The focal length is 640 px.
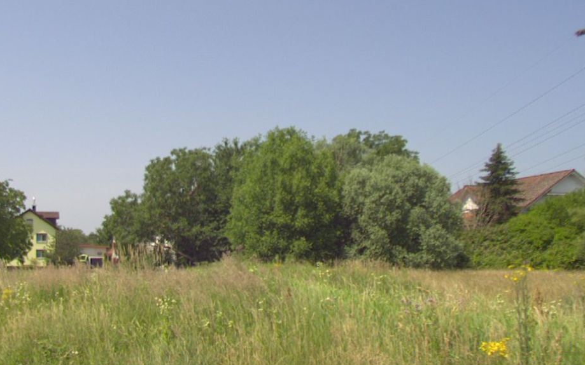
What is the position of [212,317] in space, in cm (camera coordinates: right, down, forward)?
(-88, 147, 699)

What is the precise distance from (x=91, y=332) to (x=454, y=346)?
4.14m

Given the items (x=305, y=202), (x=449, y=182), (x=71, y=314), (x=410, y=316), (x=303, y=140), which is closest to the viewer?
(x=410, y=316)

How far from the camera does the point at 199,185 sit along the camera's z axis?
5890 cm

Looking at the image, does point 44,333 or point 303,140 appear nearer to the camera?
point 44,333

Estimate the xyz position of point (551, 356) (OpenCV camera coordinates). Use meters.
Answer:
(2.04, 1.37, 5.46)

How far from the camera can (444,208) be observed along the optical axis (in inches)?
1853

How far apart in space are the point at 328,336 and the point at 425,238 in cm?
4063

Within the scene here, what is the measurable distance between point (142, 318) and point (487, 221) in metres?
57.4

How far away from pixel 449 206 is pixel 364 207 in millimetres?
6876

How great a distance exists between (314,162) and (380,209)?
6.35m

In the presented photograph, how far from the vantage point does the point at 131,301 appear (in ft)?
25.5

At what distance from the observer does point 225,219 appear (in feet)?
173

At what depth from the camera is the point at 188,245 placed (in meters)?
57.1

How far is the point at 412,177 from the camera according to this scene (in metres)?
48.0

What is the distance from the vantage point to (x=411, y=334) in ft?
19.6

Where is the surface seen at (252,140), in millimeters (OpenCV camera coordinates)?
(-3451, -3407, 53712)

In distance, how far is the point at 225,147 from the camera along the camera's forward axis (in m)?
55.2

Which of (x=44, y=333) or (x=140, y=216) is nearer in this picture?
(x=44, y=333)

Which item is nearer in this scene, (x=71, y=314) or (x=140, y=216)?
(x=71, y=314)

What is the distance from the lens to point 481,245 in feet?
193

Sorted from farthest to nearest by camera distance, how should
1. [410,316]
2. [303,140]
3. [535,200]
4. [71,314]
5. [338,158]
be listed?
[535,200]
[338,158]
[303,140]
[71,314]
[410,316]

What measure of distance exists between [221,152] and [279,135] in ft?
20.7
